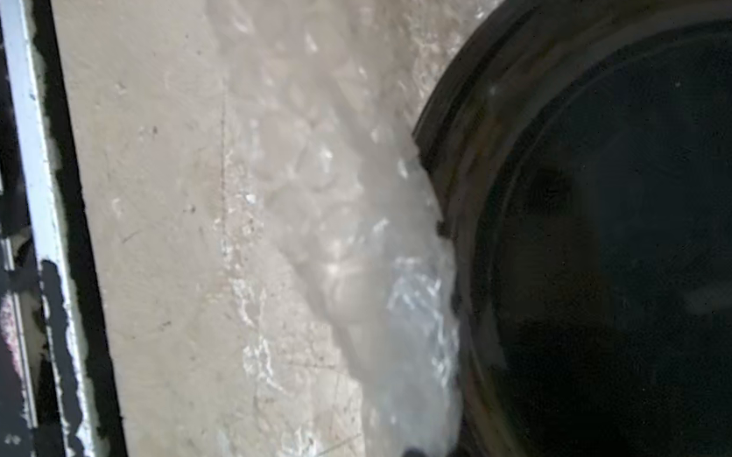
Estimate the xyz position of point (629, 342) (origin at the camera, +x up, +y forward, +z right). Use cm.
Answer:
(-2.4, 13.1, 6.0)

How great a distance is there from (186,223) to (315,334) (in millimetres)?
47

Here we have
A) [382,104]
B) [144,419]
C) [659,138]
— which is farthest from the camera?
[144,419]

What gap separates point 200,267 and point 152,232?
0.02 meters

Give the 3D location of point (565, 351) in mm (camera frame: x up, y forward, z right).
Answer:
(-26, 135, 46)

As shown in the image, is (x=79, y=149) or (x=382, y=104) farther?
(x=79, y=149)

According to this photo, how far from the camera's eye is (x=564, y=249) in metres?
0.13

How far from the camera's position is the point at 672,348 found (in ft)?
0.42

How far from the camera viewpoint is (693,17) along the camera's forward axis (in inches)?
4.67

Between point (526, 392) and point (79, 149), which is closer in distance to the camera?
point (526, 392)

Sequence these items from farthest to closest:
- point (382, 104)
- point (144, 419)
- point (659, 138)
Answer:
point (144, 419), point (382, 104), point (659, 138)

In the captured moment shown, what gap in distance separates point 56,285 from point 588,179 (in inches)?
5.96

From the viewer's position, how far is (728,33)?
0.388 feet

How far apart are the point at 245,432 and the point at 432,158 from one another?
0.283 feet

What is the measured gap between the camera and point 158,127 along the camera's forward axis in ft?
0.56

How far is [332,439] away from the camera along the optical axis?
0.16 meters

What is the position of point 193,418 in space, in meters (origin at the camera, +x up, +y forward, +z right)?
(-0.047, 0.173, -0.045)

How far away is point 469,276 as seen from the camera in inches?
5.52

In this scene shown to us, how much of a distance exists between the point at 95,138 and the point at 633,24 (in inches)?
5.88

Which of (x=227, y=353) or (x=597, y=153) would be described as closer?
(x=597, y=153)

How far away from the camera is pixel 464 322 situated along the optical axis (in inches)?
5.55

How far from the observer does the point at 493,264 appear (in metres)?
0.14

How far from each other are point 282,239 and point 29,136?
0.09 metres
